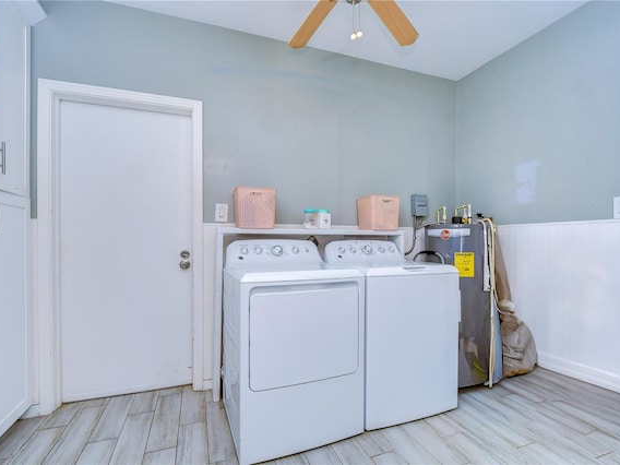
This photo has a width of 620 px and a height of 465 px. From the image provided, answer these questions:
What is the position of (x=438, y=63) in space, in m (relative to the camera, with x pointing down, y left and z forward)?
(-1.48, -1.13, 2.71)

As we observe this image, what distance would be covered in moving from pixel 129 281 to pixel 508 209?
2927 millimetres

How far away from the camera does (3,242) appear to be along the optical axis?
1581 mm

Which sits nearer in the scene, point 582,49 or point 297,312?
point 297,312

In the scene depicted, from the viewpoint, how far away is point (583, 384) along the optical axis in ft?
6.63

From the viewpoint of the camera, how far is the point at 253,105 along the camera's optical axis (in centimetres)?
232

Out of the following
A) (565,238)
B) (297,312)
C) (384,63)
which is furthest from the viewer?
(384,63)

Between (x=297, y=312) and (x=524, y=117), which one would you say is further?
(x=524, y=117)

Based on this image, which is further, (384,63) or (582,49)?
(384,63)

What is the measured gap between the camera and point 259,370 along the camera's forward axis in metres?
1.38

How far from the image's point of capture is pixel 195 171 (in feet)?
7.06

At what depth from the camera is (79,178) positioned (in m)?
2.02

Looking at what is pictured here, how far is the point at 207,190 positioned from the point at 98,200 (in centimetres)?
68

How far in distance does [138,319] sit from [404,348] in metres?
1.72

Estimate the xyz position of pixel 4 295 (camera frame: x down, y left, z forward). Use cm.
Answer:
(31, 151, 158)

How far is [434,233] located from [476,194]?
34.5 inches

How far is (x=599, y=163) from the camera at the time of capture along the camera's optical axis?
6.46 ft

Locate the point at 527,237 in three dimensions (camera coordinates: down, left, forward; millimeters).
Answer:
(38, -1713, 2405)

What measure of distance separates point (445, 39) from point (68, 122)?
2.71 meters

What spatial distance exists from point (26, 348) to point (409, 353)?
2106mm

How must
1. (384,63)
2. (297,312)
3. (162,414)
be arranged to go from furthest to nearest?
(384,63)
(162,414)
(297,312)

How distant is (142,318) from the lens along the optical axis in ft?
6.98

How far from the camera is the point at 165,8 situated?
206 cm
